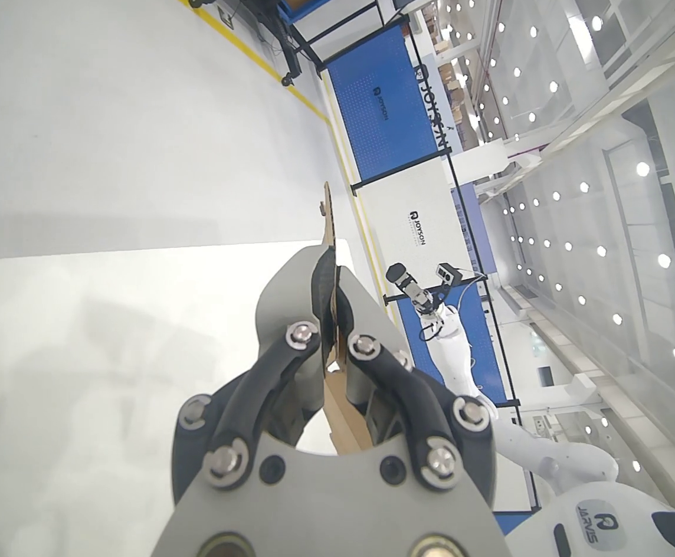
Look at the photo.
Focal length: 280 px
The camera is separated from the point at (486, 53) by 521 centimeters.
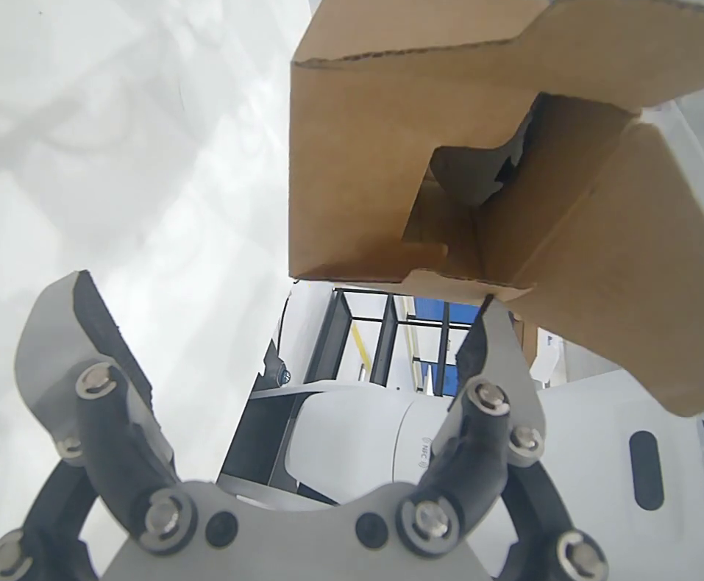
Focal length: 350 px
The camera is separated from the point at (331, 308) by 232 centimeters.
